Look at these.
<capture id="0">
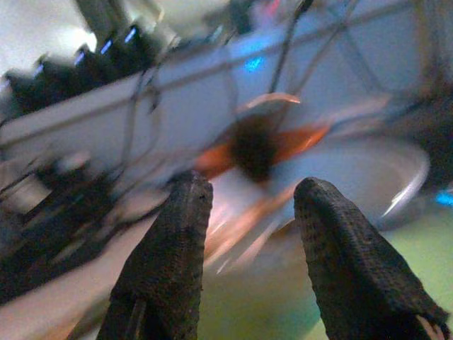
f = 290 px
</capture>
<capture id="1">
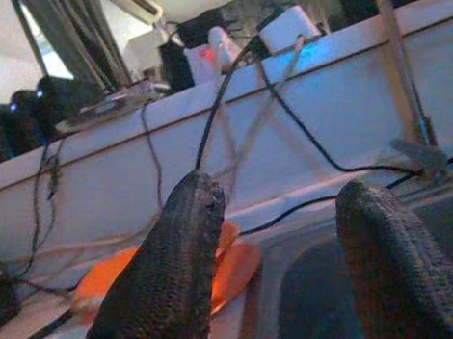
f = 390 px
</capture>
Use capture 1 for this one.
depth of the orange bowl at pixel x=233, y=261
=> 0.438m
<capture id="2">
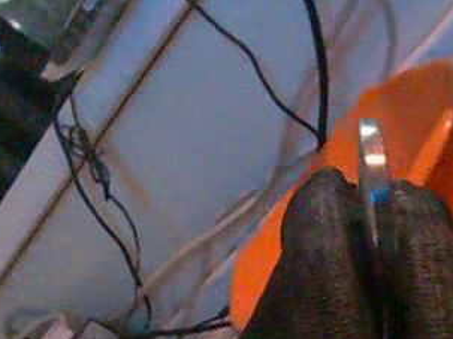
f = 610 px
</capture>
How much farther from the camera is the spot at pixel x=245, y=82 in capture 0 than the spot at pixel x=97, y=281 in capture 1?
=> 0.093m
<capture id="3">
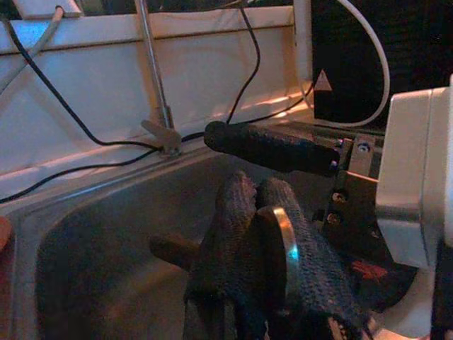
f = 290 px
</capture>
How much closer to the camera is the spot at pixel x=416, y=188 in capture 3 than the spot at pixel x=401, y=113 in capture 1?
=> 0.440m
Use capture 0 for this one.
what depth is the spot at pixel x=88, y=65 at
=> 0.617m
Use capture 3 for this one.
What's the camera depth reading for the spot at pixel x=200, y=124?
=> 0.582m
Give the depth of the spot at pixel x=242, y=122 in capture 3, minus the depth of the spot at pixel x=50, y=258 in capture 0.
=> 0.286m
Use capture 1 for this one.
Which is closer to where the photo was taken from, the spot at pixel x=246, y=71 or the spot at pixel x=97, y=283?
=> The spot at pixel x=97, y=283
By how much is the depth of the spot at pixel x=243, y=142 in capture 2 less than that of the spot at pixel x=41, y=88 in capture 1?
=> 0.149m
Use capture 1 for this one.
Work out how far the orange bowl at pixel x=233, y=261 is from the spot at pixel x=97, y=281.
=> 0.160m
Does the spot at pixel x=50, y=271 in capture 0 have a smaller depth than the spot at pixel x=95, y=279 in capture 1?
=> Yes
